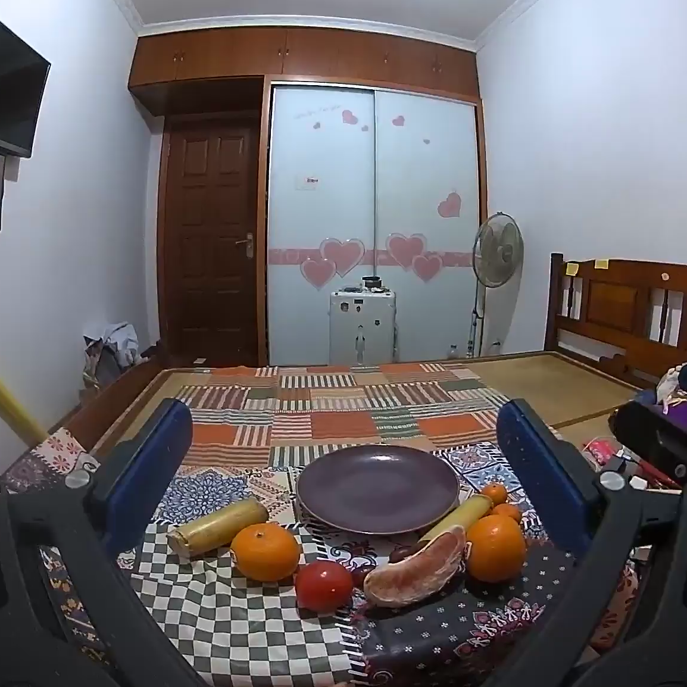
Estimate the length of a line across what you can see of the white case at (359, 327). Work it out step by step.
Real span: about 36.1 cm
Endpoints: (330, 327), (394, 327)
Span in the image = 394 - 330 = 64 px
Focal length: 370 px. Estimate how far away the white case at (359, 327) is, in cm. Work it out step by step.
Distance from the camera = focal length * real span / span in the image = 370 * 36.1 / 64 = 208.7 cm
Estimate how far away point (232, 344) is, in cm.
288.2
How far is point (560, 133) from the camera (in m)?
1.58
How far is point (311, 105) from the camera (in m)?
2.22
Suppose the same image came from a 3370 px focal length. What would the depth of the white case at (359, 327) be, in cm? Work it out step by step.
Distance from the camera = focal length * real span / span in the image = 3370 * 36.1 / 64 = 1900.9 cm
